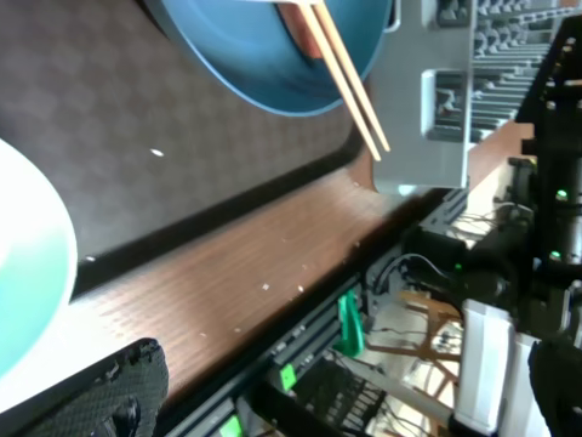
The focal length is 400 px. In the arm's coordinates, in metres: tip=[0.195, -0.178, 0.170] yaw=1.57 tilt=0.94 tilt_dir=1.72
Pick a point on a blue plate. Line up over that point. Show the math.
Blue plate: at (230, 30)
Spot straight below the gripper: (55, 214)
Error right in the image ≈ 0.114 m
Error up in the image ≈ 0.094 m
Image right, in the arm's axes = (cos(yaw), sin(yaw)) = (cos(1.57), sin(1.57)) = (0.001, 1.000)
Image up, in the arm's axes = (-sin(yaw), cos(yaw)) = (-1.000, 0.001)
Move = error right × image right + error up × image up = 0.114 × (0.001, 1.000) + 0.094 × (-1.000, 0.001) = (-0.094, 0.114) m
New position = tip + move = (0.195, -0.178) + (-0.094, 0.114) = (0.101, -0.064) m
Length of the move = √((-0.094)² + 0.114²) = 0.148 m
Lined up before the move (within 0.02 m)? 0.148 ≥ 0.02, so no
